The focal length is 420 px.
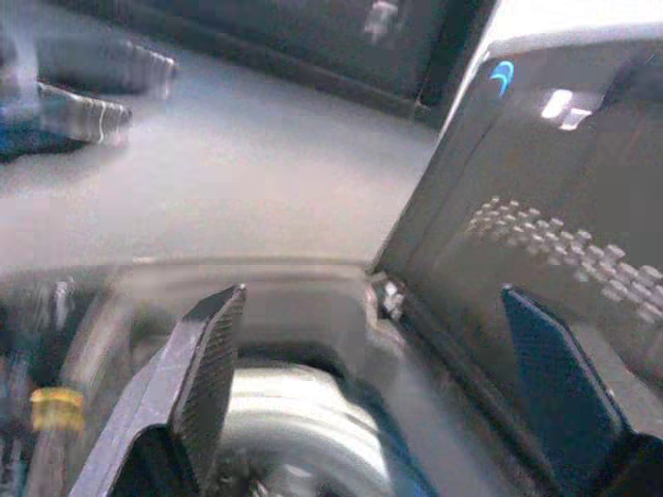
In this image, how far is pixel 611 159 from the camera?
304mm

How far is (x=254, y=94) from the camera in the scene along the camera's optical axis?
0.513 meters

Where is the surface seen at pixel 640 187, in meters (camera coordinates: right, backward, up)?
(0.210, -0.285, 0.038)

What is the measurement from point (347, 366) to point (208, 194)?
0.281 metres

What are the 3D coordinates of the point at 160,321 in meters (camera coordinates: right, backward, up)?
(-0.143, -0.348, -0.064)

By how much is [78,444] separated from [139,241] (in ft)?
1.141

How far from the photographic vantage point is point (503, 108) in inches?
15.04

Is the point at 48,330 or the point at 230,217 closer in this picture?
the point at 48,330

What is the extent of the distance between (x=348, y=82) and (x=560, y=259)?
345 millimetres

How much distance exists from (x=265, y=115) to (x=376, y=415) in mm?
380

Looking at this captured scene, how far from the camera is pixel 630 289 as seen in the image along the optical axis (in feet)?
0.936

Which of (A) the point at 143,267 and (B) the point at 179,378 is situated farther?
(A) the point at 143,267

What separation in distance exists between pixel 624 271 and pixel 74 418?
36.3cm

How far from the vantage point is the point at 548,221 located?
0.347 meters

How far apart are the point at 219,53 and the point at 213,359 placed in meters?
0.466

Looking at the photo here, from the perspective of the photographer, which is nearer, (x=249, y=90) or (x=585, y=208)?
(x=585, y=208)

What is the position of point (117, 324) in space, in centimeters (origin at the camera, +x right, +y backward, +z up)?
(-16.2, -31.7, -6.1)

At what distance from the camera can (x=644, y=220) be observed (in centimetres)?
28.1

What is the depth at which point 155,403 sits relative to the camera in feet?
0.227

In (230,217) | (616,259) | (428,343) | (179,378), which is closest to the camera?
(179,378)

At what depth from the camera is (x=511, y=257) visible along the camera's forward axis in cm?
37.0

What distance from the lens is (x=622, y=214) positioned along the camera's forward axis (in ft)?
0.966

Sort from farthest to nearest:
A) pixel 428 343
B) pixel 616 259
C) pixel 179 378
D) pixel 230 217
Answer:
pixel 230 217, pixel 428 343, pixel 616 259, pixel 179 378
